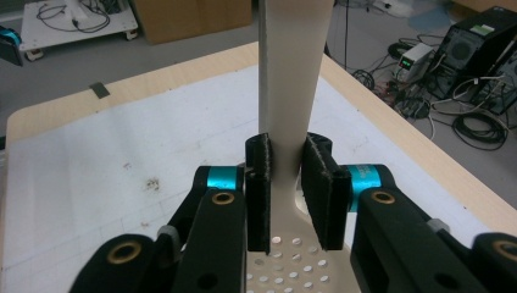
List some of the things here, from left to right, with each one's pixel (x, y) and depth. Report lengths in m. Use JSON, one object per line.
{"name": "white wheeled platform", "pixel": [35, 36], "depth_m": 1.633}
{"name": "black tape piece", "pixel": [98, 88], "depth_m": 0.495}
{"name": "cardboard box", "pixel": [161, 21], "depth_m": 1.668}
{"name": "black cable", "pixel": [362, 76], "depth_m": 1.579}
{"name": "black cable", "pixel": [395, 50], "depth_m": 1.754}
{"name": "white power supply box", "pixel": [411, 64], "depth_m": 1.418}
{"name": "black computer tower", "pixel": [472, 47], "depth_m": 1.218}
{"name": "black cable", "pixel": [495, 132], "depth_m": 1.290}

